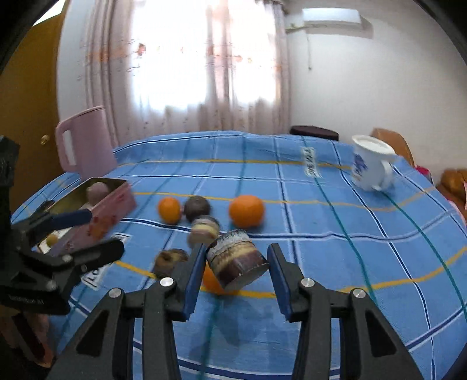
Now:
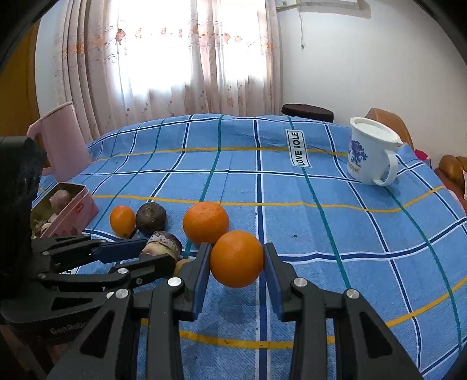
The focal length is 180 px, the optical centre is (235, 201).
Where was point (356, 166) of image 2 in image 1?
[358, 175]
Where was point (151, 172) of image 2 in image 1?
[186, 177]
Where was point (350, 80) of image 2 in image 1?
[355, 101]
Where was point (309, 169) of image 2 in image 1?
[320, 179]
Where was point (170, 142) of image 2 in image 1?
[199, 153]
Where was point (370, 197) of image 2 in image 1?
[371, 200]
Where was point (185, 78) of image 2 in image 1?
[200, 97]
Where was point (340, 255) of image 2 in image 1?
[349, 236]
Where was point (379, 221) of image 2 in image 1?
[379, 216]
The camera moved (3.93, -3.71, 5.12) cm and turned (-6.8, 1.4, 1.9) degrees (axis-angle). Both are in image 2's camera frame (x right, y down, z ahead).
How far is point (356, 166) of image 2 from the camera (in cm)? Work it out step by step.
In image 1: (358, 175)
Lens distortion: too large to triangulate
Depth ~ 25.1 cm
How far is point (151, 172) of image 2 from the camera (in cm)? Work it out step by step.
In image 1: (186, 177)
Lens distortion: too large to triangulate
Depth ~ 30.3 cm
